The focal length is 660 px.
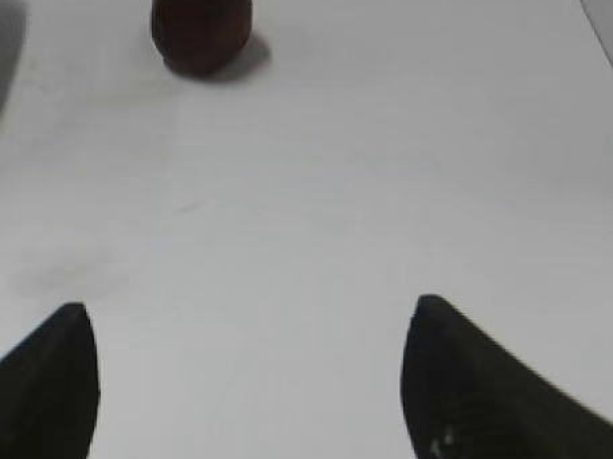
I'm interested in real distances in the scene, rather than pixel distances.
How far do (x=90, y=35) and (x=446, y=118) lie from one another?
26.1 centimetres

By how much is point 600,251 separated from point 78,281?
0.288 m

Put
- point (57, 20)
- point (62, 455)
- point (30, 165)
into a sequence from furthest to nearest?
point (57, 20), point (30, 165), point (62, 455)

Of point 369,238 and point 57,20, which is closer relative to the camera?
point 369,238

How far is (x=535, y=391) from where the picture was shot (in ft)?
0.294

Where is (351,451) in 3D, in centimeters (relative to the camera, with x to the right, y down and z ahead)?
(2.1, 10.3, 31.1)

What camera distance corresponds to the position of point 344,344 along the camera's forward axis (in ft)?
1.120

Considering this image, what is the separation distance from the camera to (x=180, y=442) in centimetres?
31.2

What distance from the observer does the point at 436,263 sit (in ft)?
1.212

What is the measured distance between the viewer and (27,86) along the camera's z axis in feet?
1.452

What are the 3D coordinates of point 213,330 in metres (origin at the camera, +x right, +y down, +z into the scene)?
(-0.049, 0.053, 0.344)

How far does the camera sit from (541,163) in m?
0.412

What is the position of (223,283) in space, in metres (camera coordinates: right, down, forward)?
(-0.045, 0.030, 0.360)

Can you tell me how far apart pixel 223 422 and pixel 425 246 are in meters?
0.147

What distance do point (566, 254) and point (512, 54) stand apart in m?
0.162

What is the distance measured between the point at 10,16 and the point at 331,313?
0.339m

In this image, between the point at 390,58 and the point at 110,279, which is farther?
the point at 390,58

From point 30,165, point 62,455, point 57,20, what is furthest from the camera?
point 57,20

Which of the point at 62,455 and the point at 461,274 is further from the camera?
the point at 461,274

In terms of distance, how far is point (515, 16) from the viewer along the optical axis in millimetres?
489

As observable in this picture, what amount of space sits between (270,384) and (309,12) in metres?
0.288

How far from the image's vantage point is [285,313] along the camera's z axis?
13.79 inches

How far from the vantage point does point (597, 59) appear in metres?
0.465
